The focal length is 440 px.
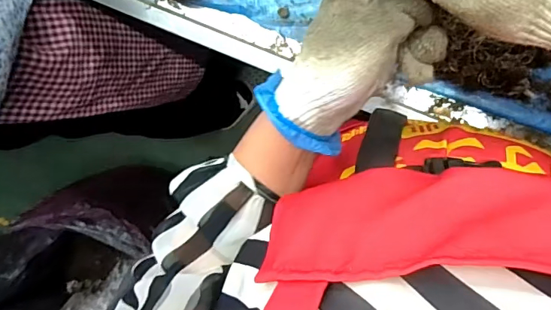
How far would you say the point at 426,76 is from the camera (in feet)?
0.905

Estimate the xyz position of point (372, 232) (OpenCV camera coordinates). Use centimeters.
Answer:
(5.0, 3.9, 22.2)

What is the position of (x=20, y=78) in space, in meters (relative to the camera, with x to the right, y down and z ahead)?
(-0.289, -0.090, 0.543)

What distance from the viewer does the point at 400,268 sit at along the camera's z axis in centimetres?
19.7

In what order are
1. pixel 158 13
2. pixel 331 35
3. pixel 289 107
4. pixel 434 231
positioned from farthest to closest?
1. pixel 158 13
2. pixel 289 107
3. pixel 331 35
4. pixel 434 231

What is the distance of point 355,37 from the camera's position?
0.257m

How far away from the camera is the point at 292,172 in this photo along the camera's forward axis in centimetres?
32.2

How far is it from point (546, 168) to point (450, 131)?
3.05 inches

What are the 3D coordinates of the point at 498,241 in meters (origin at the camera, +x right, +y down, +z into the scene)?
(0.100, 0.039, 0.190)

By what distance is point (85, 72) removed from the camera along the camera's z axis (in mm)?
626

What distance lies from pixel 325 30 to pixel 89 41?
17.95 inches

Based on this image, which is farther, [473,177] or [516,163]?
[516,163]

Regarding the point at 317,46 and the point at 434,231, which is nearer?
the point at 434,231

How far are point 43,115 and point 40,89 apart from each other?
1.48 inches

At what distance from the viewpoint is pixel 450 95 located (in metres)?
0.452

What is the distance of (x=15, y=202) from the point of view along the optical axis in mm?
1746

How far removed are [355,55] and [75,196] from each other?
1.275 m

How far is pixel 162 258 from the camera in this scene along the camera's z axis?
34.4 centimetres

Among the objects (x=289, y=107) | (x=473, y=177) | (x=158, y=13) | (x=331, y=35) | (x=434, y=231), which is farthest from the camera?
(x=158, y=13)

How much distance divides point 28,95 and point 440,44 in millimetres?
495

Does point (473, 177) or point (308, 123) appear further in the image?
point (308, 123)

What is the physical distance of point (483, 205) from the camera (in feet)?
0.702
